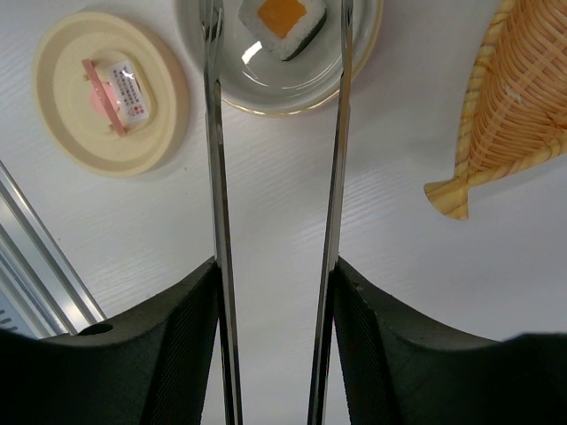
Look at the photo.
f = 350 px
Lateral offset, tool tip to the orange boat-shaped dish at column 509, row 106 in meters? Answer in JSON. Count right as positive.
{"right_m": 0.146}
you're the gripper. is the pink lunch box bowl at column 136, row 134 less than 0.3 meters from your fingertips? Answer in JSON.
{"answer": true}
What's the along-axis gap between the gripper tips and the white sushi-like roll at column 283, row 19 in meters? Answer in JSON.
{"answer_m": 0.132}
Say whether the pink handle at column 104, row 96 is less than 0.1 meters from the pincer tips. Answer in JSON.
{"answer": false}
